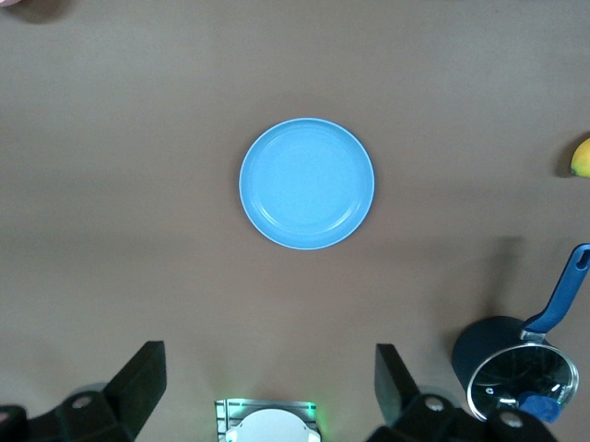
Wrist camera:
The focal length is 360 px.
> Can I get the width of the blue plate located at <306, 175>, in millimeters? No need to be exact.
199
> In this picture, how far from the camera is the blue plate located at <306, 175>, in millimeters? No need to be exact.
537
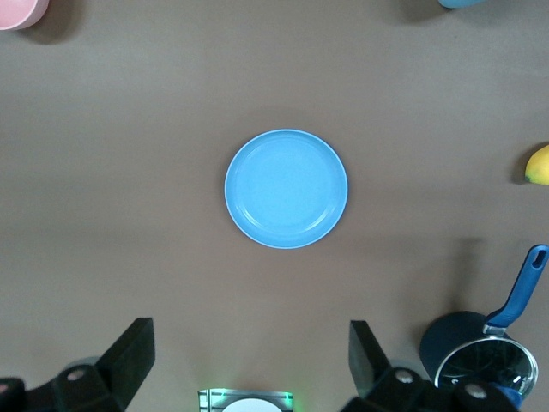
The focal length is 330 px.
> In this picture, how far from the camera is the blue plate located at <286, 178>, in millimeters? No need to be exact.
548
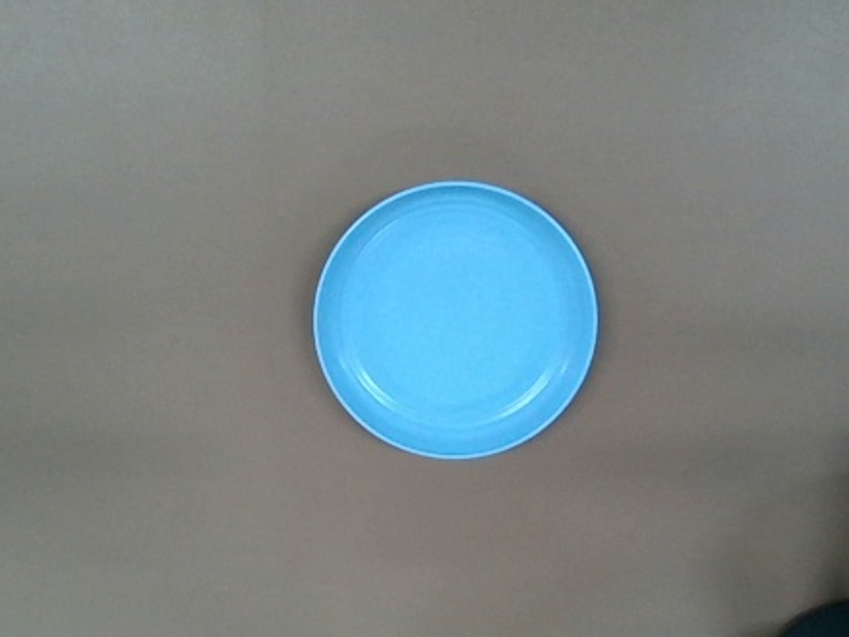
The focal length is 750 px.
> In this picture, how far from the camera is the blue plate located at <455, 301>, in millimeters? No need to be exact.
536
